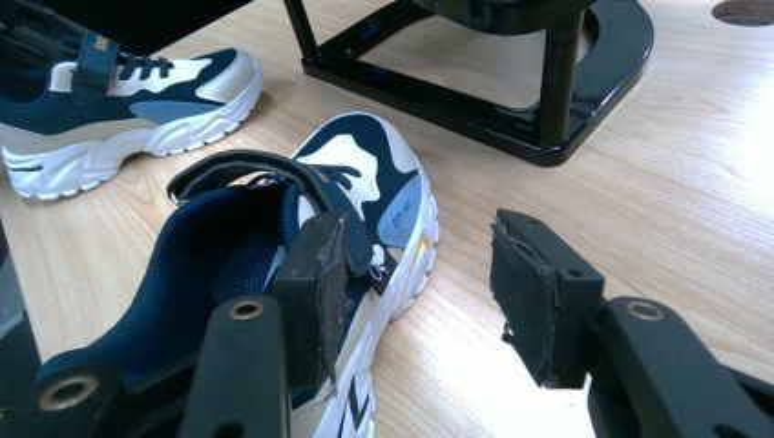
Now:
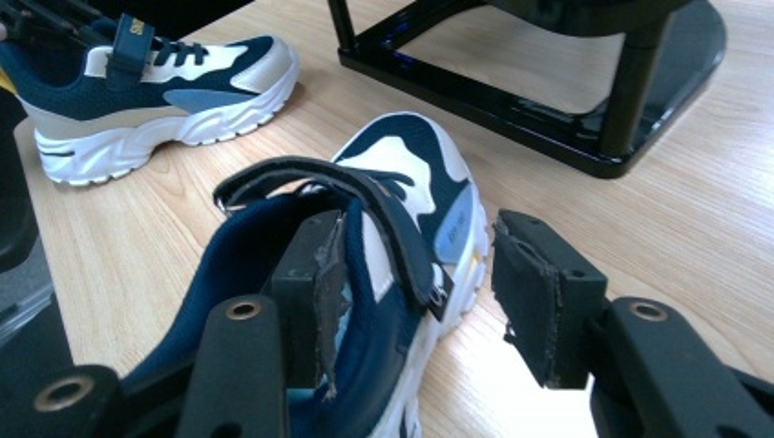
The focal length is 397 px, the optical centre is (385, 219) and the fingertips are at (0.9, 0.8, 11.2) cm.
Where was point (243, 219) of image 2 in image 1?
[193, 209]
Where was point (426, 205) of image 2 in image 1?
[371, 193]
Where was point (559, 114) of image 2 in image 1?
[505, 109]
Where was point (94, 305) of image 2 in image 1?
[63, 312]
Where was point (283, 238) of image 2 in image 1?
[236, 228]
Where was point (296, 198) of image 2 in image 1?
[247, 190]
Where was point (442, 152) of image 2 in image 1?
[390, 146]
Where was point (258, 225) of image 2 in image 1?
[208, 214]
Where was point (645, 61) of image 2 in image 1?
[567, 55]
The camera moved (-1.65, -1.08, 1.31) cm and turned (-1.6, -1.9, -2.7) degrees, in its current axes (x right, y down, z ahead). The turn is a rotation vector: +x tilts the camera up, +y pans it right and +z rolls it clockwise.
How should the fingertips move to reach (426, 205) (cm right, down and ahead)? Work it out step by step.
In image 1: (371, 193)
Lens distortion: small
Without the rotation = (371, 193) rotated by (1.6, 1.9, 2.7) degrees = (386, 182)
Parallax in x = 386 - 426 = -40 px
Pixels from centre = 386 - 385 = 1 px
Depth = (focal length × move right - pixels from centre × move ahead) / parallax = (397 × (-1.65) - 1 × 1.31) / (-40) = (-655.05 - 1.31) / (-40) = -656.36 / (-40) = 16.4 cm
Right of the camera = (x - centre x) × depth / focal length = (426 - 385) × 16.4 / 397 = 1.7 cm
Down from the camera = (y - centre y) × depth / focal length = (205 - 219) × 16.4 / 397 = -0.6 cm
From the fingertips = (right, down, depth) - fingertips = (1.7, -0.6, 16.4) - (0.9, 0.8, 11.2) = (0.8, -1.4, 5.2) cm
Is that point where the fingertips would close? no
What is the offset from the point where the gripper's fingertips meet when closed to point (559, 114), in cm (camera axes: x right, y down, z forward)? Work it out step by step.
In image 1: (505, 109)
Lens distortion: small
Without the rotation = (505, 109) rotated by (1.6, 1.9, 2.7) degrees = (526, 102)
Parallax in x = 526 - 559 = -33 px
Pixels from centre = 526 - 385 = 141 px
Depth = (focal length × move right - pixels from centre × move ahead) / parallax = (397 × (-1.65) - 141 × 1.31) / (-33) = (-655.05 - 184.71) / (-33) = -839.76 / (-33) = 25.4 cm
Right of the camera = (x - centre x) × depth / focal length = (559 - 385) × 25.4 / 397 = 11.1 cm
Down from the camera = (y - centre y) × depth / focal length = (114 - 219) × 25.4 / 397 = -6.7 cm
From the fingertips = (right, down, depth) - fingertips = (11.1, -6.7, 25.4) - (0.9, 0.8, 11.2) = (10.2, -7.5, 14.2) cm
Is that point where the fingertips would close? no
